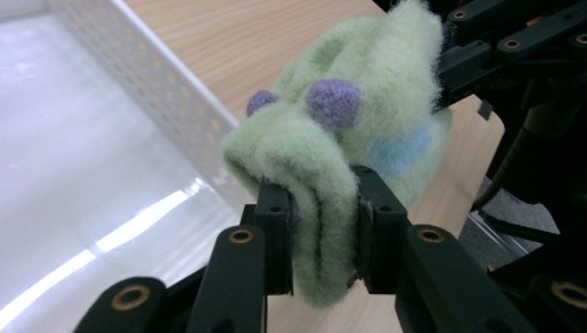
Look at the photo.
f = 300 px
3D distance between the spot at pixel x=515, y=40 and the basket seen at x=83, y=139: 276 millimetres
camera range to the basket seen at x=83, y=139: 228 millimetres
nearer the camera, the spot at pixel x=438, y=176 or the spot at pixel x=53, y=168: the spot at pixel x=53, y=168
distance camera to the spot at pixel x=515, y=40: 127 millimetres
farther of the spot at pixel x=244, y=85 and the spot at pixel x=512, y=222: the spot at pixel x=512, y=222
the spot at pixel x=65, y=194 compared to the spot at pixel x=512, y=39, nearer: the spot at pixel x=512, y=39
